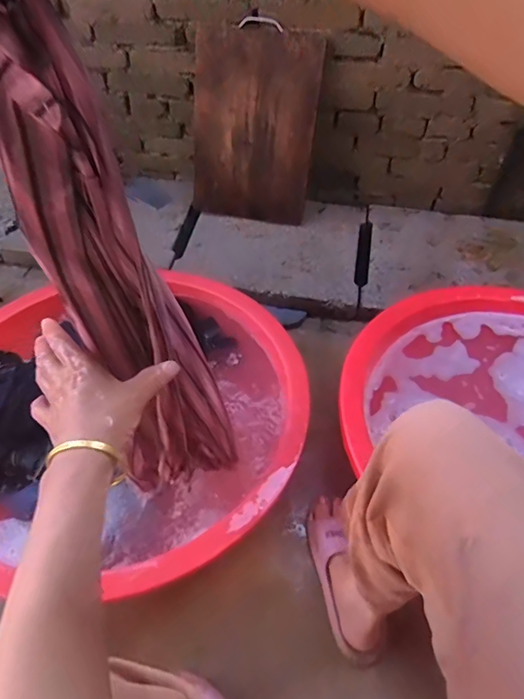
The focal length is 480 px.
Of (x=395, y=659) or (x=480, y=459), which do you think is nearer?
(x=480, y=459)

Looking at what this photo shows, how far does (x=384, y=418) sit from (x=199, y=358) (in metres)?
0.476

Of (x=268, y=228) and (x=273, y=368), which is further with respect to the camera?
(x=268, y=228)

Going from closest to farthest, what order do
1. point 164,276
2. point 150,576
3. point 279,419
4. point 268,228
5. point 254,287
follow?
point 150,576 → point 279,419 → point 164,276 → point 254,287 → point 268,228

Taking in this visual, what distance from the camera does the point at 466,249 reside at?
133.2 cm

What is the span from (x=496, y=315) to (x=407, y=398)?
31.5 centimetres

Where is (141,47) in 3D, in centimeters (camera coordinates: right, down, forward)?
(-32.3, -80.8, 127.9)

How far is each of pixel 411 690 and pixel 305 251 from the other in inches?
39.35

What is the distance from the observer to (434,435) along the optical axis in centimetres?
41.8

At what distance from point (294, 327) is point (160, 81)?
2.595ft

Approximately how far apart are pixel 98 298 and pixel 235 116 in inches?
42.65

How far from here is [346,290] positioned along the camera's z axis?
1.236 metres

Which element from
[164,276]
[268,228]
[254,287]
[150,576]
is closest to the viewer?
[150,576]

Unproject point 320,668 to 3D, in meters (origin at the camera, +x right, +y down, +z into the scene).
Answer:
(0.088, 0.475, 0.711)

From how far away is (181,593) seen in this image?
76.5cm

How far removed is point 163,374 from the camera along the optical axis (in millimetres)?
417

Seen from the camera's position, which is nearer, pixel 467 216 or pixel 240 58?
pixel 240 58

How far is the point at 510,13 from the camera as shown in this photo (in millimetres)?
172

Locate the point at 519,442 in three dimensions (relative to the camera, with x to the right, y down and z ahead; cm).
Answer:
(47.4, 17.1, 87.9)

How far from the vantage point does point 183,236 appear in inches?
53.58

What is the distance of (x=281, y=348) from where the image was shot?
0.942m

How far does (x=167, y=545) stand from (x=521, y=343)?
81.6 cm

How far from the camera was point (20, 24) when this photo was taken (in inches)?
8.94
